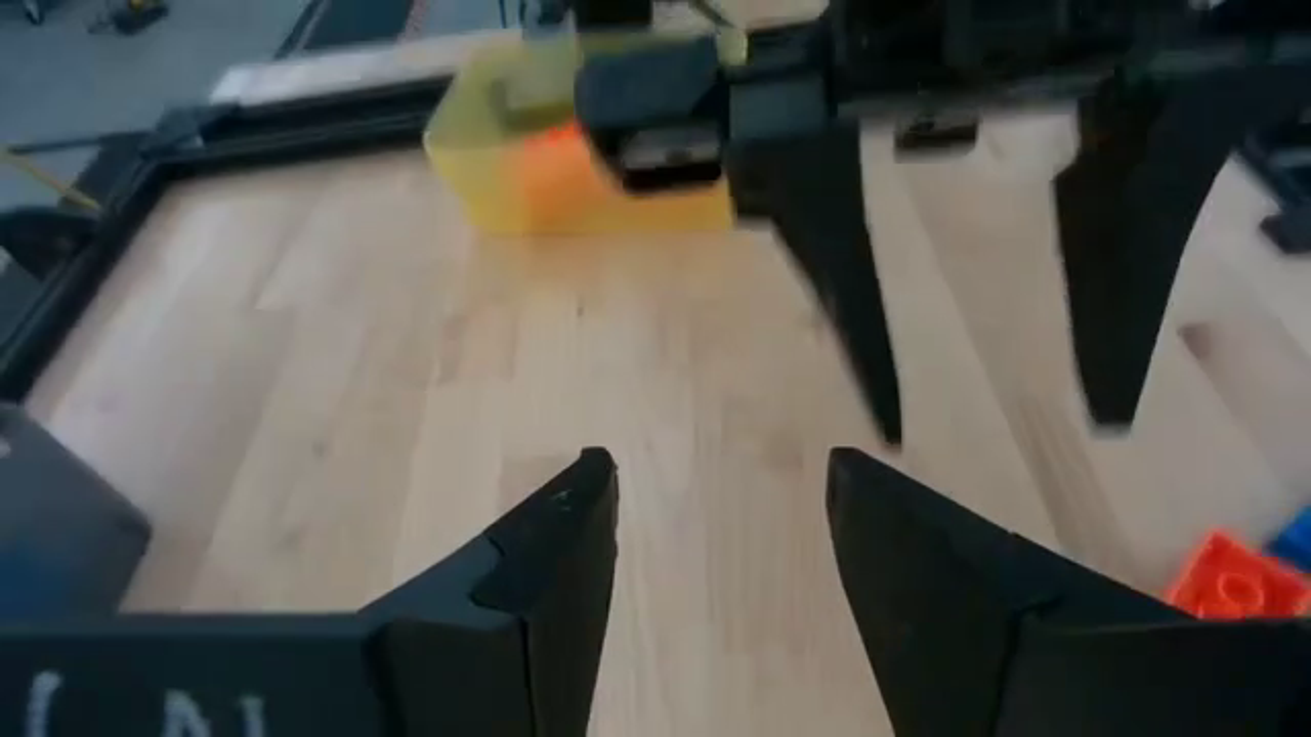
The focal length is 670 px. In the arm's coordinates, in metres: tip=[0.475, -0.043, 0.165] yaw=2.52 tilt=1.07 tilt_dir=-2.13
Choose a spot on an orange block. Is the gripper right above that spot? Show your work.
Orange block: at (1236, 584)
Where the gripper would land: (748, 735)
Gap right in the image ≈ 0.171 m
Gap up in the image ≈ 0.036 m
Image right, in the arm's axes = (cos(yaw), sin(yaw)) = (cos(2.52), sin(2.52)) = (-0.813, 0.582)
Image up, in the arm's axes = (-sin(yaw), cos(yaw)) = (-0.582, -0.813)
Move = gap right × image right + gap up × image up = 0.171 × (-0.813, 0.582) + 0.036 × (-0.582, -0.813) = (-0.160, 0.070) m
Goal = tip + move = (0.475, -0.043) + (-0.160, 0.070) = (0.315, 0.027) m
Distance to move = √((-0.160)² + 0.070²) = 0.175 m
Lined up (within 0.02 m)? 0.175 ≥ 0.02, so no
